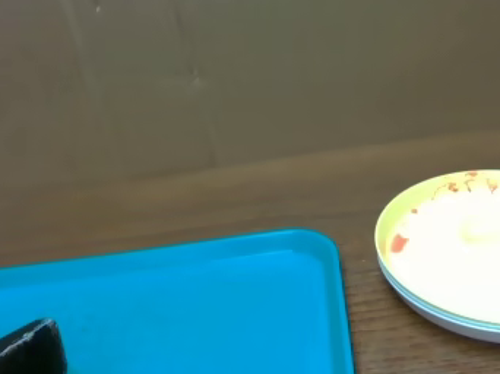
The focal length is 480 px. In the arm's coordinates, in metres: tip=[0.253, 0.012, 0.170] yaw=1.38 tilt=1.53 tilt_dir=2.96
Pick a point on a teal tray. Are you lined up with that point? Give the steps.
Teal tray: at (190, 335)
Going straight down, the gripper lands: below the picture
Offset right in the picture ≈ -0.109 m
Offset up in the picture ≈ 0.196 m
Picture right, in the arm's axes = (cos(yaw), sin(yaw)) = (cos(1.38), sin(1.38)) = (0.190, 0.982)
Picture up, in the arm's axes = (-sin(yaw), cos(yaw)) = (-0.982, 0.190)
Move = offset right × picture right + offset up × picture up = -0.109 × (0.190, 0.982) + 0.196 × (-0.982, 0.190) = (-0.213, -0.070) m
Goal = tip + move = (0.253, 0.012) + (-0.213, -0.070) = (0.040, -0.058) m
Length of the move = √((-0.213)² + (-0.070)²) = 0.224 m
Lined up (within 0.02 m)? 0.224 ≥ 0.02, so no
